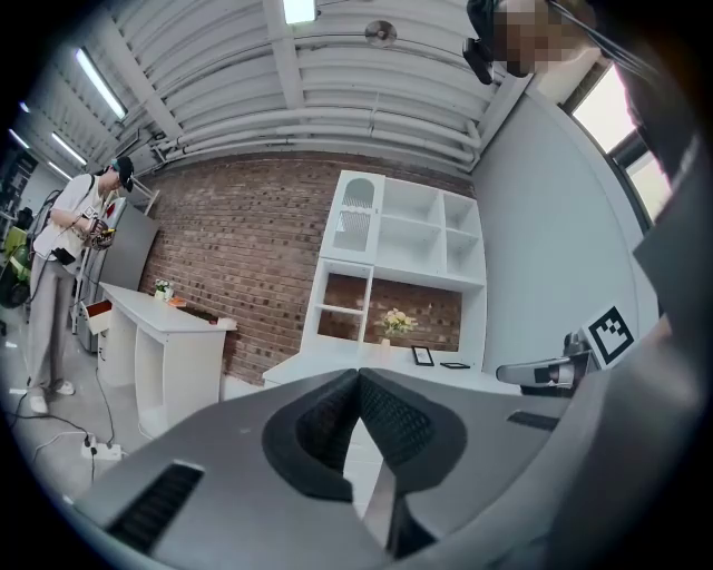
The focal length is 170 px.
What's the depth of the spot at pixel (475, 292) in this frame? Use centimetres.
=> 94 cm
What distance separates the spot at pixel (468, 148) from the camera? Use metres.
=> 1.17 m
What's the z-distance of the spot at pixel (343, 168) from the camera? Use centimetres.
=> 139 cm
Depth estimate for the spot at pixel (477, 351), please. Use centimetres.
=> 81 cm
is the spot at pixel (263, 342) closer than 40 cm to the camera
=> nope
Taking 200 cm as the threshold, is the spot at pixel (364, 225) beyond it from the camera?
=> nope
